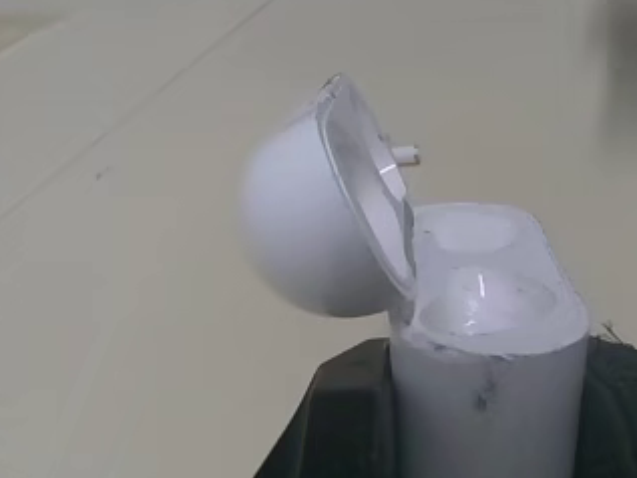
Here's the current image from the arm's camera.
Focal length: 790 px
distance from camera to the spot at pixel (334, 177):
7.8 centimeters
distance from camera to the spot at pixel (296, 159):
7.9 centimeters
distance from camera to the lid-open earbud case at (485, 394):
7.2 centimeters
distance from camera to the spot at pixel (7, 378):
23.5 centimeters
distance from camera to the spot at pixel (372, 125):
9.4 centimeters
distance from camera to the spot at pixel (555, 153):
27.6 centimeters
